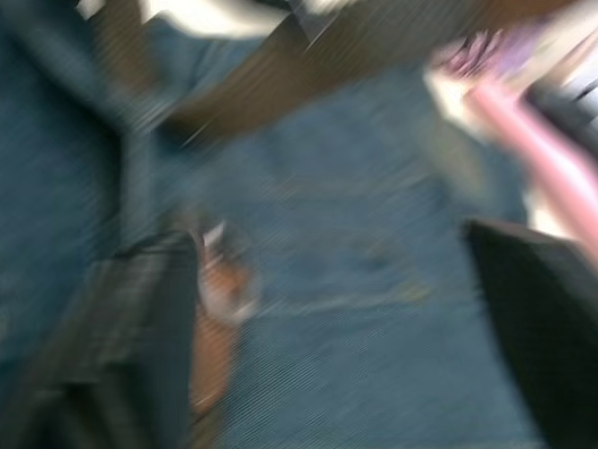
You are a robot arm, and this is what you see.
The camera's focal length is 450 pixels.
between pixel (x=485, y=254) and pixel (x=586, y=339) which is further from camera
pixel (x=485, y=254)

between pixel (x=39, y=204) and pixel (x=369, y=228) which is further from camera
pixel (x=369, y=228)

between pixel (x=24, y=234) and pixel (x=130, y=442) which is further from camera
pixel (x=24, y=234)

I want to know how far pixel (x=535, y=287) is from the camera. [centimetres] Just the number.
7.4

